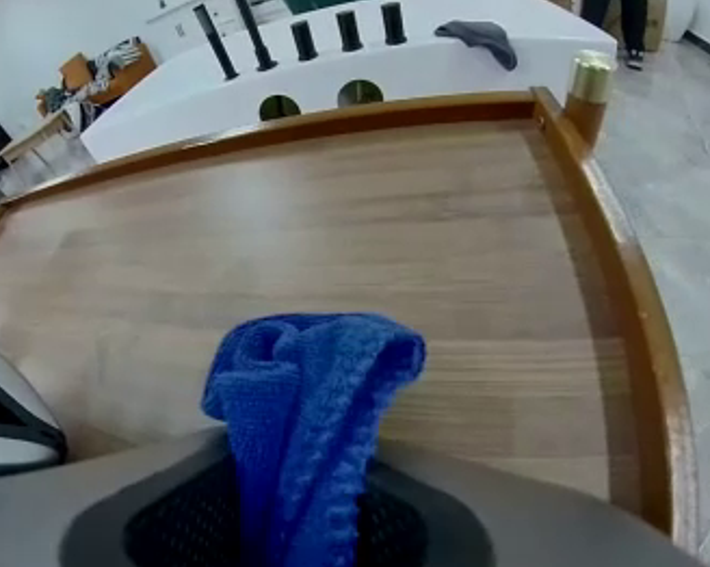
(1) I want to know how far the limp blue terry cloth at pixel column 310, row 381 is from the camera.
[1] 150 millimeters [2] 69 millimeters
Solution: [2] 69 millimeters
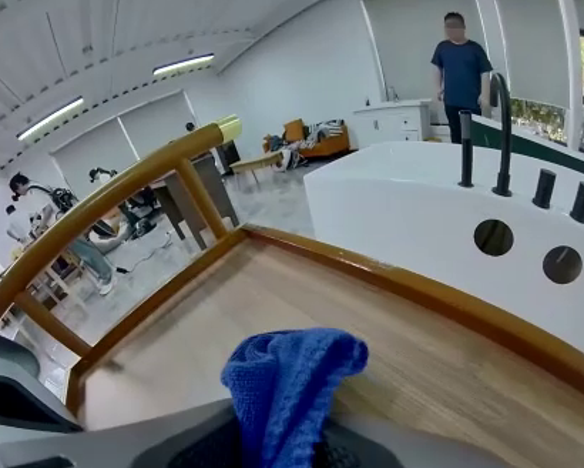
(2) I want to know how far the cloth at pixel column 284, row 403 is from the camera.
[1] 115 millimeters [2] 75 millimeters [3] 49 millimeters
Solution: [3] 49 millimeters
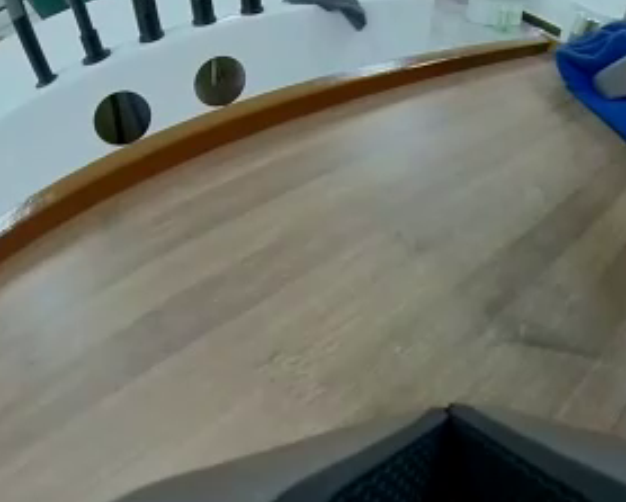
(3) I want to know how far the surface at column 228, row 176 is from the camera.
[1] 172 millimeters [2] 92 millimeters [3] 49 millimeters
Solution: [1] 172 millimeters
